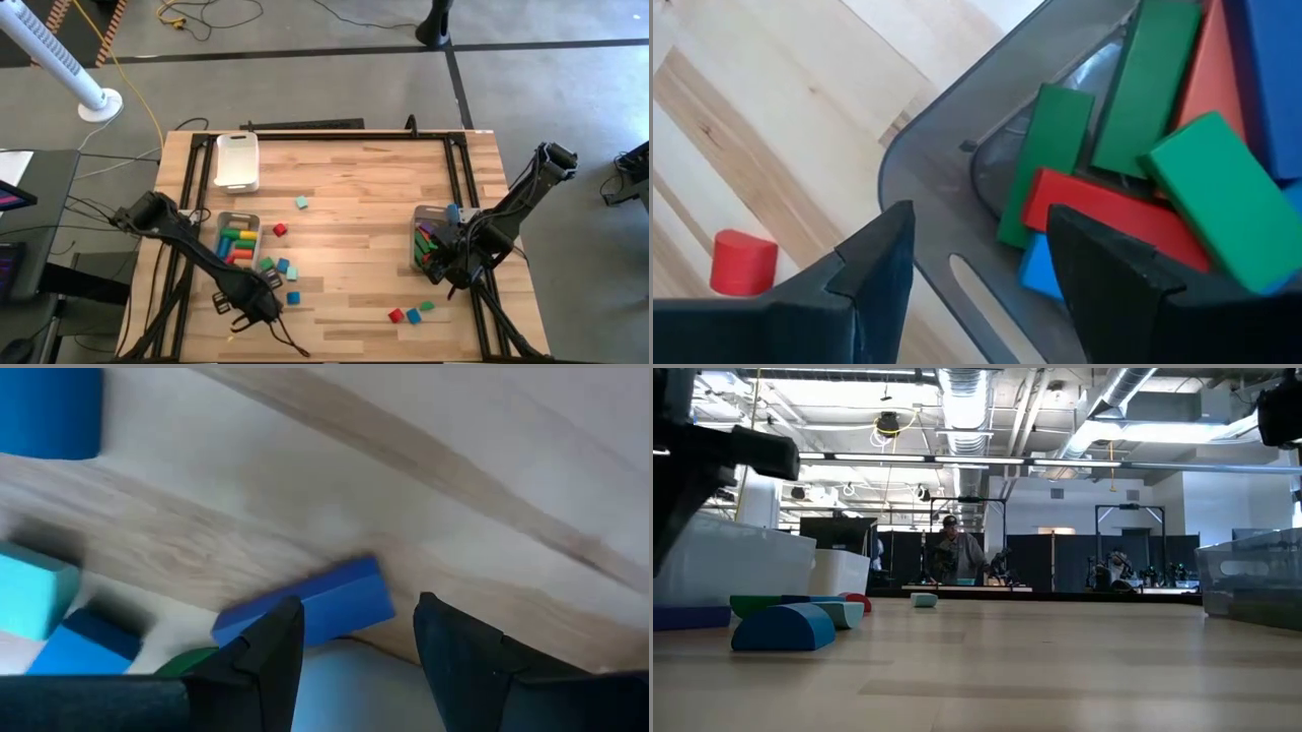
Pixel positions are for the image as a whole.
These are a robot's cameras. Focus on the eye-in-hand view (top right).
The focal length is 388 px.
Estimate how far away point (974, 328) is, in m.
0.198
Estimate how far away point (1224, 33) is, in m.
0.149
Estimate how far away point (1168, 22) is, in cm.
15.5
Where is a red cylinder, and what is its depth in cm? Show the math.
Location: (744, 261)
Opposite edges: (711, 259), (775, 267)
Size in pixels = √((775 − 711)² + (267 − 259)²) = 64 px
True size ≈ 3.5 cm
Distance = focal length × true size / size in pixels = 388 × 3.5 / 64 = 21.2 cm
